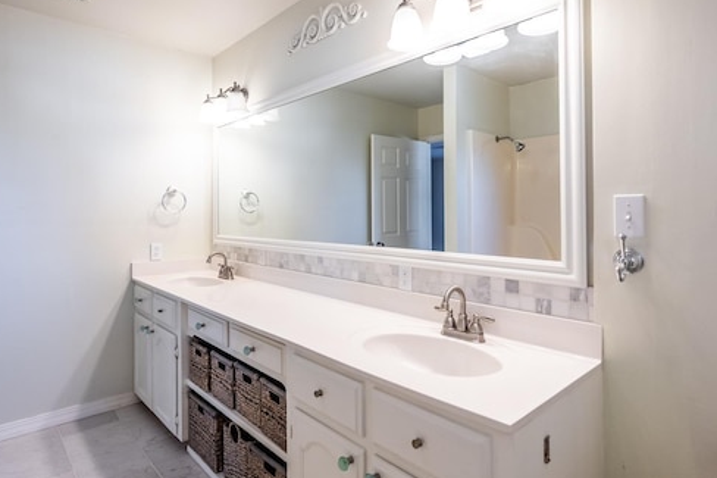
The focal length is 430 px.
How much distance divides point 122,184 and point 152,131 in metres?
0.40

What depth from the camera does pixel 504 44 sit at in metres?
1.43

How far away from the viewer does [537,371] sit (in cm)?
118

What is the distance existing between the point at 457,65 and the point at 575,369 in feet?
3.58

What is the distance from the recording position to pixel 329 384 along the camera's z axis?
1.28 meters

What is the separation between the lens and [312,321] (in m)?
1.66

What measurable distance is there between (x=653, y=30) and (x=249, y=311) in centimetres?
166

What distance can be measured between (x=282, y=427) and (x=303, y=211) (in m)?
1.15

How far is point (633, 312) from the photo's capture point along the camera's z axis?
1198mm

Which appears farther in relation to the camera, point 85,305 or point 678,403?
point 85,305

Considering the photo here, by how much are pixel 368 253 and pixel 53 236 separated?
6.18 feet

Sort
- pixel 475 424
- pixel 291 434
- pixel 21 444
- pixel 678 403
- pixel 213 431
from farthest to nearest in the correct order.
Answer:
1. pixel 21 444
2. pixel 213 431
3. pixel 291 434
4. pixel 678 403
5. pixel 475 424

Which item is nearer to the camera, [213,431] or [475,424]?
[475,424]

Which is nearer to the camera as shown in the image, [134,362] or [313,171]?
[313,171]

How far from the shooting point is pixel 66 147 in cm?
243

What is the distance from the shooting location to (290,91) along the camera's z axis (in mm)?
2316

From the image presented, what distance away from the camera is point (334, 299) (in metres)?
2.06

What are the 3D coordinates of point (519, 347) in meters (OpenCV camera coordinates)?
(0.50, 0.34, 1.37)

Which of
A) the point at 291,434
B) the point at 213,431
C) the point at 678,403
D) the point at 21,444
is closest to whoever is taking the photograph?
the point at 678,403

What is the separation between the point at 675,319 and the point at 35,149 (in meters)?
2.99

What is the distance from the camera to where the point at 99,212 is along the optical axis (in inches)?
101

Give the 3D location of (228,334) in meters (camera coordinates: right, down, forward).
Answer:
(-0.55, 0.39, 1.78)

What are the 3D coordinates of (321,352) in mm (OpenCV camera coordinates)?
(-115, 337, 1301)
